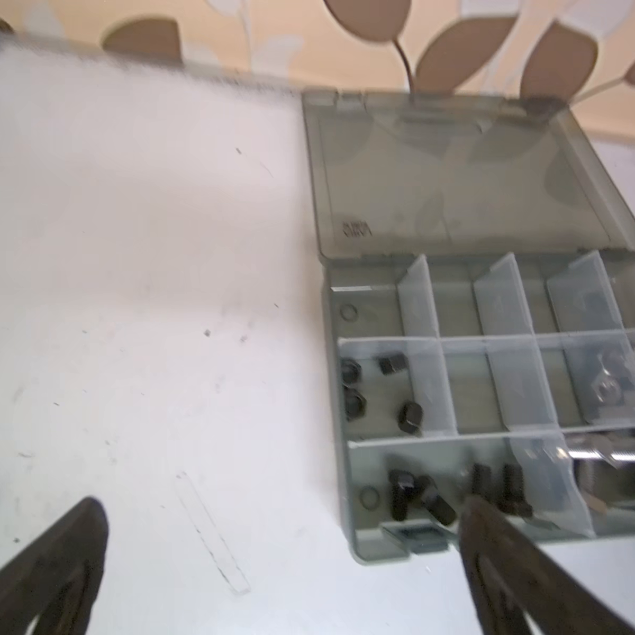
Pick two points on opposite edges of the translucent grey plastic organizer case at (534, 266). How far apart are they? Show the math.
Actual span ≈ 41.4 cm
Edge pixels: (519, 101), (560, 539)
Apparent span = √((560 - 519)² + (539 - 101)²) = 440 px
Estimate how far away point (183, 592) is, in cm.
24.9
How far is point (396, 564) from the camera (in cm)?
26.4
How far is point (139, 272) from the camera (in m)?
0.321
